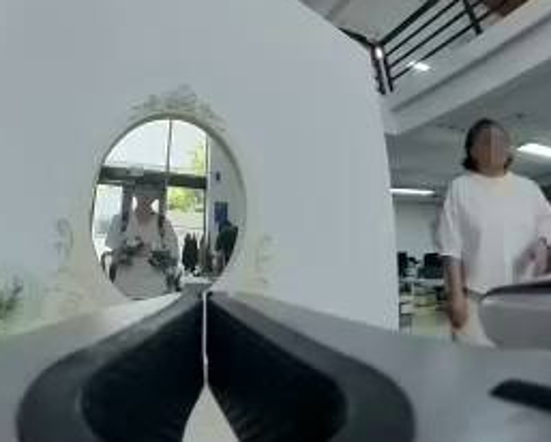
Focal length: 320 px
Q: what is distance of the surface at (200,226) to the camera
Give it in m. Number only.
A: 0.966
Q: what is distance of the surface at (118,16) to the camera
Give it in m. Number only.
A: 0.865
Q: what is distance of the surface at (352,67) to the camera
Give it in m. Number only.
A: 1.367
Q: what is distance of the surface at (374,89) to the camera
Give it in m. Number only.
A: 1.420
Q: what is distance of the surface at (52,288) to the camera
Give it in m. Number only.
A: 0.730
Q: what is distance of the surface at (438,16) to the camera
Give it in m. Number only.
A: 2.934
